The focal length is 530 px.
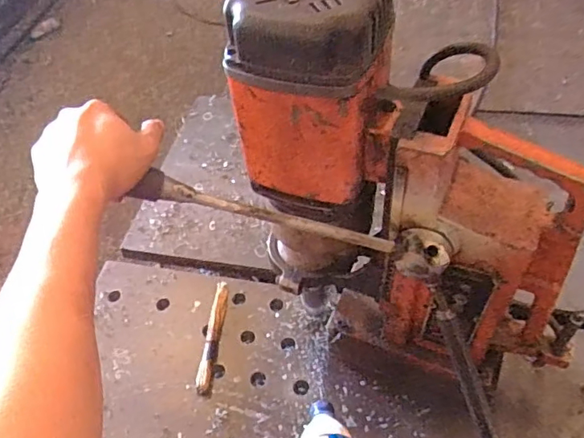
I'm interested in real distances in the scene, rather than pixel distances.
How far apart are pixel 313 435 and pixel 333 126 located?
0.386 metres

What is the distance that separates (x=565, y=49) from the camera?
3.781 feet

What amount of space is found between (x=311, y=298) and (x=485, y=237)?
339mm

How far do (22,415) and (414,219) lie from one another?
0.409m

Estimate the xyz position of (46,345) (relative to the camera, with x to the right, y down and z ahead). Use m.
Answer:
(-0.130, 0.067, 0.269)

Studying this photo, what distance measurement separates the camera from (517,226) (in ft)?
1.775

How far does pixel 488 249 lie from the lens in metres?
0.551

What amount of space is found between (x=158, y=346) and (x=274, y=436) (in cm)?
24.7

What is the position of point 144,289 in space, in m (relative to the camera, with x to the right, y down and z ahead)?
(-0.269, 0.130, 0.942)

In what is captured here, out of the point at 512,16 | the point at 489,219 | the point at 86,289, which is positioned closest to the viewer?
the point at 86,289

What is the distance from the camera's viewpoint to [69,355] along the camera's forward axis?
0.275 meters

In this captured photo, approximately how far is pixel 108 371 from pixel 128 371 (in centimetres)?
3.3

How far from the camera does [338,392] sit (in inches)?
31.85

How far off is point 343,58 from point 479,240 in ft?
0.792

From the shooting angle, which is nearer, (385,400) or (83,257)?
(83,257)

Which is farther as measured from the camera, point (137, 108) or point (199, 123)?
point (137, 108)

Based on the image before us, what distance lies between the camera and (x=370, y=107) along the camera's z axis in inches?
20.00

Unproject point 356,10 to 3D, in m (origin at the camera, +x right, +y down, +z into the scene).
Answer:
(0.050, -0.163, 0.424)

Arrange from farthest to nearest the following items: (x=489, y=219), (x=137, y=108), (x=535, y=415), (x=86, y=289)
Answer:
(x=137, y=108) > (x=535, y=415) > (x=489, y=219) > (x=86, y=289)

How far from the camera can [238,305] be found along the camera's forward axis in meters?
0.911

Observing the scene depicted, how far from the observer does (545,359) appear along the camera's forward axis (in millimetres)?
696

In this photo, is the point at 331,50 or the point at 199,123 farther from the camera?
the point at 199,123

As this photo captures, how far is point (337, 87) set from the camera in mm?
451
